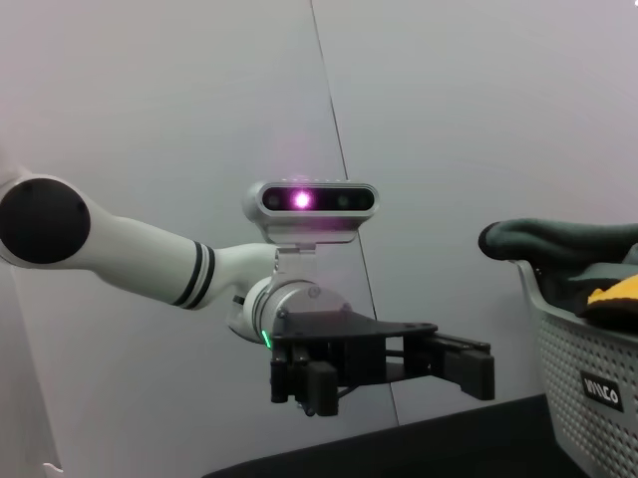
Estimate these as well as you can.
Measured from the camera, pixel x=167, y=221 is 28 inches away.
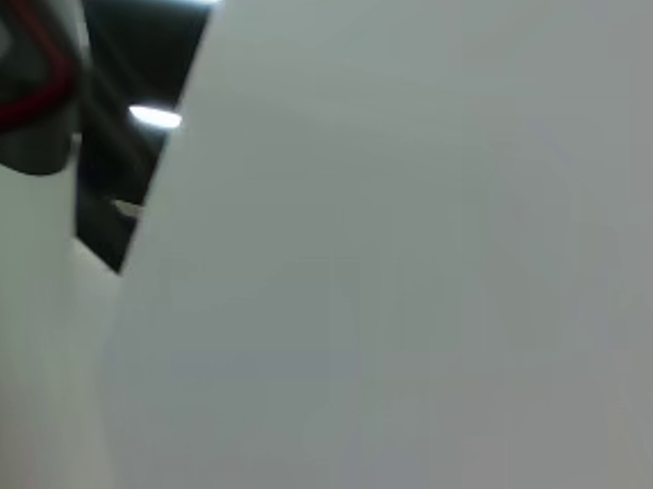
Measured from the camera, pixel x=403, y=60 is 32 inches away.
